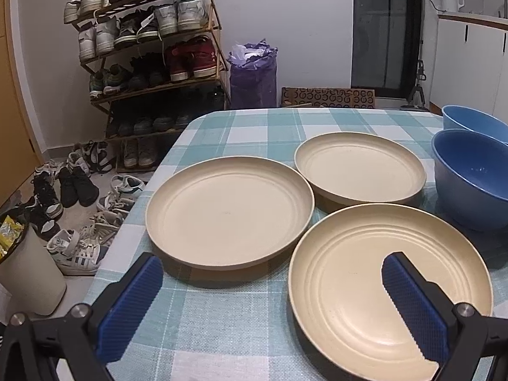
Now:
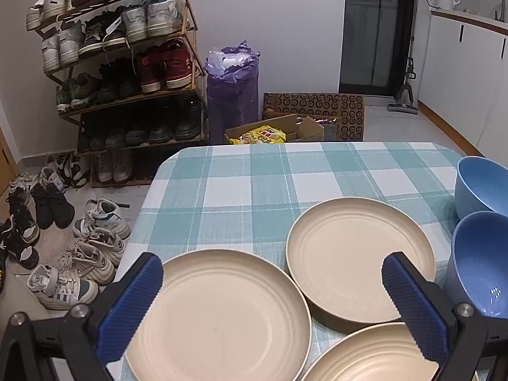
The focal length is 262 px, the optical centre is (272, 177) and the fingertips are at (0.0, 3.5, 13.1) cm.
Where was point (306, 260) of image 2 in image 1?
[312, 174]
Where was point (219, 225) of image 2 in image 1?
[239, 152]
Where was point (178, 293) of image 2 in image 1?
[199, 189]
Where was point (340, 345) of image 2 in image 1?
[341, 215]
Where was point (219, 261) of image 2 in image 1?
[236, 166]
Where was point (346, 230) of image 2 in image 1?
[348, 156]
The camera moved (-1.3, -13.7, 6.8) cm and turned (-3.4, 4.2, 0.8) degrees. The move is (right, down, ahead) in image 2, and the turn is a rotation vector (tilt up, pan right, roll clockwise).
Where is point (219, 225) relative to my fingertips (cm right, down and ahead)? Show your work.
Same point in image 1: (239, 152)
Lens distortion: small
With the camera's turn undone = (239, 152) rotated by (3.4, -4.2, -0.8) degrees = (218, 136)
Disparity in y = 136 - 225 = -89 px
Pixels from centre = 136 - 177 = -41 px
Depth = (focal length * move down - pixels from centre * move ahead) / disparity = (262 * (-13.7) - (-41) * 6.8) / (-89) = (-3589.4 - (-278.8)) / (-89) = -3310.6 / (-89) = 37.2 cm
Right of the camera ≈ -7.8 cm
Down from the camera ≈ 7.0 cm
Offset = (right, down, depth) - fingertips = (-7.8, 7.0, 37.2) - (0.0, 3.5, 13.1) = (-7.8, 3.5, 24.1) cm
Is that point where the fingertips would close? no
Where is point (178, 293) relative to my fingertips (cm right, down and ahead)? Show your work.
Same point in image 1: (199, 189)
Lens distortion: too large to triangulate
Depth by eye ≈ 26.7 cm
Right of the camera ≈ -10.9 cm
Down from the camera ≈ 13.3 cm
Offset = (right, down, depth) - fingertips = (-10.9, 13.3, 26.7) - (0.0, 3.5, 13.1) = (-10.9, 9.8, 13.6) cm
Is that point where the fingertips would close? no
